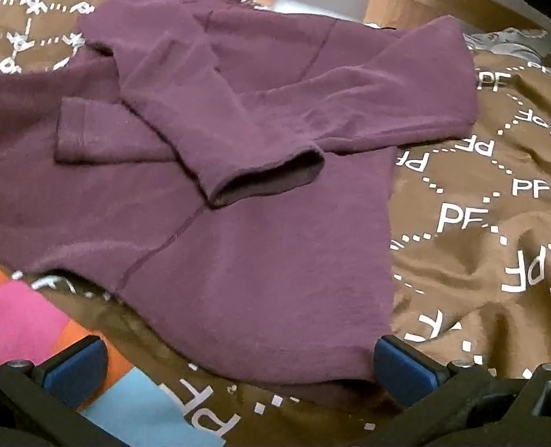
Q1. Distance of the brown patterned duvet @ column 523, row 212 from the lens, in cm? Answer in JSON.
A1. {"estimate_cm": 23.5}

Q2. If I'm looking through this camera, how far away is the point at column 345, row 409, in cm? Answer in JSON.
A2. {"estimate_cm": 16.2}

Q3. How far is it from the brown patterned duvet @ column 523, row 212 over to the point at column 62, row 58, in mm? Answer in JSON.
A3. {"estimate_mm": 445}

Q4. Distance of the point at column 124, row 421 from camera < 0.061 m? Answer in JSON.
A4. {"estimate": false}

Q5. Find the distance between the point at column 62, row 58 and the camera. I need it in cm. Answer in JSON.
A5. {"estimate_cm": 37.6}

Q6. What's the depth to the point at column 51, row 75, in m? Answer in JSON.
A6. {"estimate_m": 0.305}

